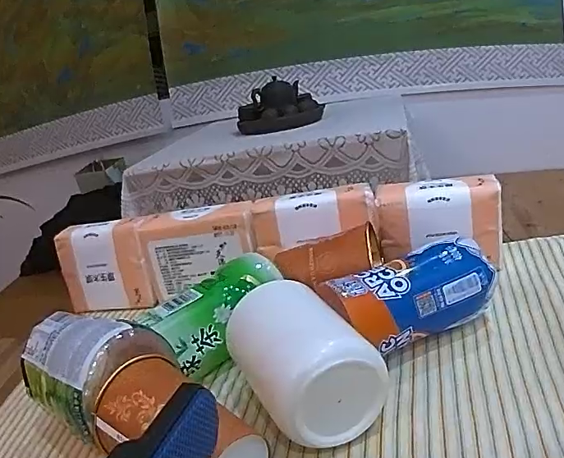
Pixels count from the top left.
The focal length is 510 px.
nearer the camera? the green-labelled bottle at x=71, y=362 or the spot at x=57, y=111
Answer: green-labelled bottle at x=71, y=362
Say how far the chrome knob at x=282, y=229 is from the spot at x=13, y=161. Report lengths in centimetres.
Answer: not in the image
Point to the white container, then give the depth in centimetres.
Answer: x=309, y=362, 25.6 cm
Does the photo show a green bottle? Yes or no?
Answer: yes
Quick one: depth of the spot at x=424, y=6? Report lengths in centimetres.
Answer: 158.2
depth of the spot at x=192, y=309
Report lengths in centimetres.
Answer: 36.3
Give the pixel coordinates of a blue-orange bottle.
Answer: x=424, y=292
